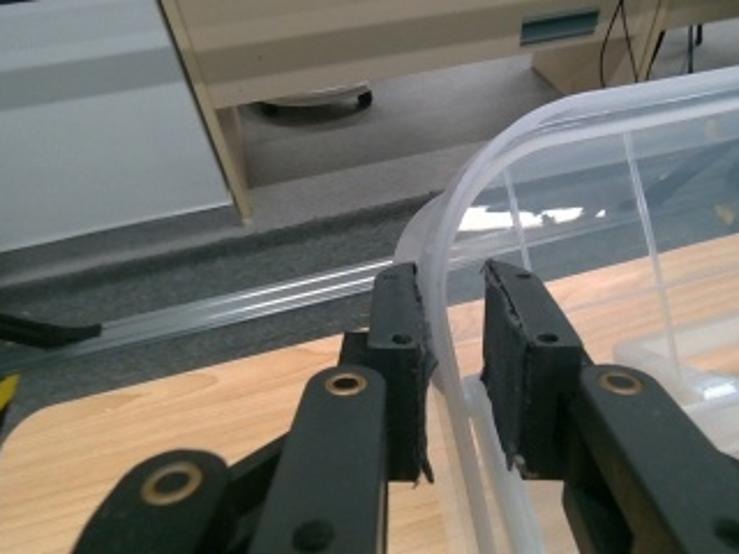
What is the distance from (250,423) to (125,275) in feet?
3.678

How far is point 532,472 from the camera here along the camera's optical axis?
83mm

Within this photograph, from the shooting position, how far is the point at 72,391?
1.058 meters

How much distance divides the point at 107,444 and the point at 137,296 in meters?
1.012

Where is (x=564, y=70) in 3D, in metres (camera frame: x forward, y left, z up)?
(1.656, -0.666, 0.705)

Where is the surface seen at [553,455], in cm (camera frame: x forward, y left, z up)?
(8.1, -3.1, -3.0)

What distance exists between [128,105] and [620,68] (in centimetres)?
128.8

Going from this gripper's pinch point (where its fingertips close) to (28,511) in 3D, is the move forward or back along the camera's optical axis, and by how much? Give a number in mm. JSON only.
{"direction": "forward", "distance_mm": 178}

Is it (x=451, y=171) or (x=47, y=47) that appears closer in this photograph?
(x=47, y=47)

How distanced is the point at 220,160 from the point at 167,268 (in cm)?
30.7

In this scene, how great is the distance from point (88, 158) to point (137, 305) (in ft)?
1.160

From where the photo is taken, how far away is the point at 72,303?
4.074ft

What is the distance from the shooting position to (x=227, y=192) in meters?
1.314

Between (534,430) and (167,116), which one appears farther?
(167,116)

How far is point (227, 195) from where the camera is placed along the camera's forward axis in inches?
51.83

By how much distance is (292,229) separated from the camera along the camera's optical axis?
4.453 feet

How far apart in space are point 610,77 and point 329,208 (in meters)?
0.918

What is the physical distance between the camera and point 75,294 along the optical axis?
1264 millimetres

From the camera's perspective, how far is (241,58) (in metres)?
1.117

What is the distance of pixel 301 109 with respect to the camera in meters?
1.792

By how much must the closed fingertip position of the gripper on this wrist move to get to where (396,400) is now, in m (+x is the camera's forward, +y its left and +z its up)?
(-0.030, 0.013, -0.014)

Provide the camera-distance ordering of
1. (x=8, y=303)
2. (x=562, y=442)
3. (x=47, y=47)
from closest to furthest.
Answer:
1. (x=562, y=442)
2. (x=47, y=47)
3. (x=8, y=303)

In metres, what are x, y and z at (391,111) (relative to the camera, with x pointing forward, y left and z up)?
(1.727, -0.079, 0.572)

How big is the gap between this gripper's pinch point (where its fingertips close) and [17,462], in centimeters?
32.1

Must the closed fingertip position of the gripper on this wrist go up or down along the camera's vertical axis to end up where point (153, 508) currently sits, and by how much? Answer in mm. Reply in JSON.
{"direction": "down", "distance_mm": 19}

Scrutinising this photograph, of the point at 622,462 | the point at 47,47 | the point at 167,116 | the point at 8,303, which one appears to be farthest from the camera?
the point at 8,303
